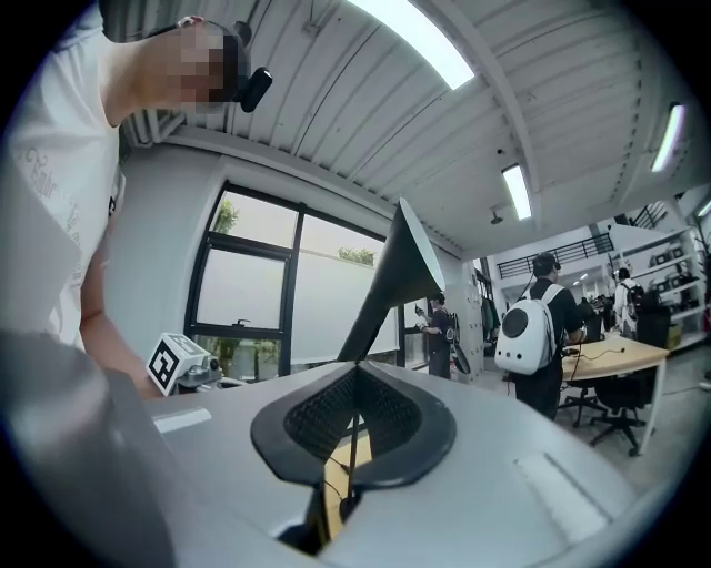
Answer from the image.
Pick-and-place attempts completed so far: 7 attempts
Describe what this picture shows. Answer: A fisheye view of a bright indoor workspace shows a person in a white shirt close by on the left, a dark gripper-like part in the foreground, and people wearing backpacks near a table in the background.
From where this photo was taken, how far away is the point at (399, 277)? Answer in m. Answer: 0.20
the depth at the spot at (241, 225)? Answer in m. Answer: 1.52
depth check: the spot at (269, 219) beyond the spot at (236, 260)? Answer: yep
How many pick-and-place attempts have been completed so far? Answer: So far, 7 attempts have been completed.
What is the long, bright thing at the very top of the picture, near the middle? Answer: It is a ceiling light.
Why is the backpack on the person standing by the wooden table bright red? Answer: It isn't red; it's white.
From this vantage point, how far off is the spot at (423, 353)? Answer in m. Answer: 2.81
